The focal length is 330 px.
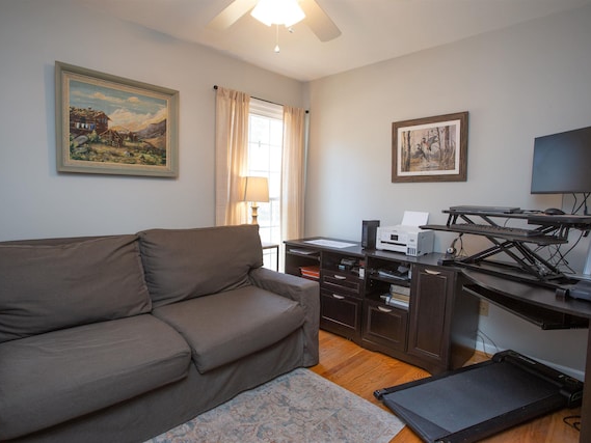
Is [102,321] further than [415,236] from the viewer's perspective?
No

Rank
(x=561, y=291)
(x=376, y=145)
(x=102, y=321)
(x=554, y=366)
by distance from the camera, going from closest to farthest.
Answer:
(x=561, y=291) → (x=102, y=321) → (x=554, y=366) → (x=376, y=145)

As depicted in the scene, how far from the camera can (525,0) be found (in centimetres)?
202

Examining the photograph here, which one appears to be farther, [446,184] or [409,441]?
[446,184]

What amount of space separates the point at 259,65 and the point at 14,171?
2205 mm

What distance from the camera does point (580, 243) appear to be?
2.11m

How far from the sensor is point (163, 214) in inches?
110

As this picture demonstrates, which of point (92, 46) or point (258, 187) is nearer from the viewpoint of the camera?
point (92, 46)

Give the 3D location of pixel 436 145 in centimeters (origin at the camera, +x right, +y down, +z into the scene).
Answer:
(119, -64, 271)

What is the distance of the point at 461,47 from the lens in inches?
101

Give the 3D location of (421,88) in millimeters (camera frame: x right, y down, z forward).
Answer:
(1094, -1156, 2808)

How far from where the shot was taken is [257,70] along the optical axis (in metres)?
3.28

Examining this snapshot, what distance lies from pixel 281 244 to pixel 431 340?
1.87 metres

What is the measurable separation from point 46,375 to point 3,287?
1.95ft

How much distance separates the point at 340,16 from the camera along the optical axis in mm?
2285

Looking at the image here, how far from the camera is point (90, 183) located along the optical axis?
241 centimetres

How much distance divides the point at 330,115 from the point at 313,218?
45.1 inches

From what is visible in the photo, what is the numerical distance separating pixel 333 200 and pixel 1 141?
2688 millimetres

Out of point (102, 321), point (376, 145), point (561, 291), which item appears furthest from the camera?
point (376, 145)

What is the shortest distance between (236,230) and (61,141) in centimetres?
131

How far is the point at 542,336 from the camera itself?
2.29m

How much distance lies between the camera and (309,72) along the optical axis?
3396 mm

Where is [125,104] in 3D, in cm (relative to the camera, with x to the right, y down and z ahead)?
(-128, -89, 250)
